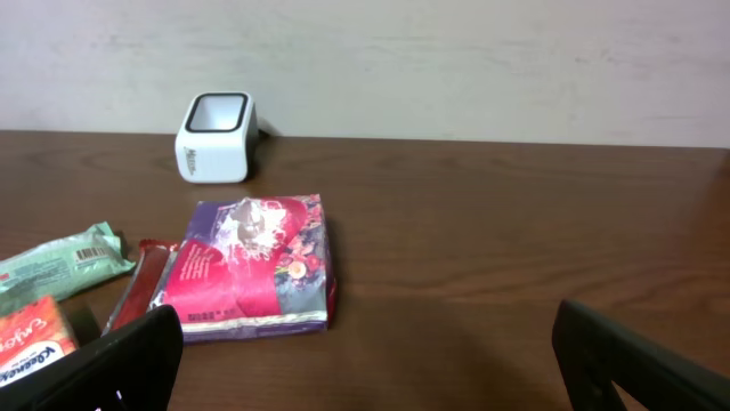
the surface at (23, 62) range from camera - 0.569 m
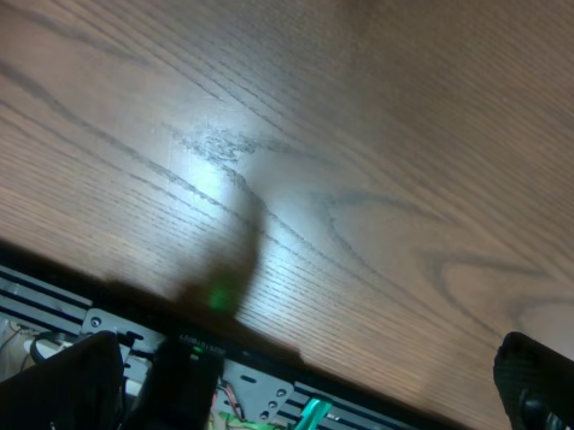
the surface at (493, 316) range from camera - 0.359 m
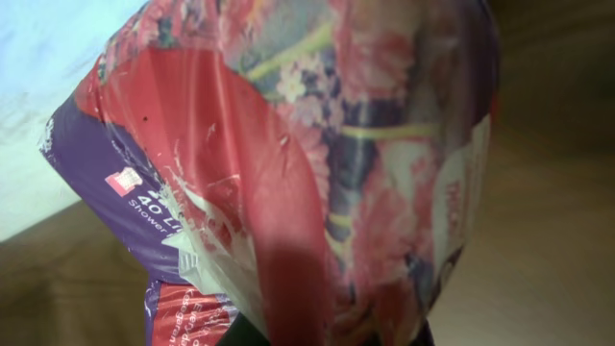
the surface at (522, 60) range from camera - 0.192 m
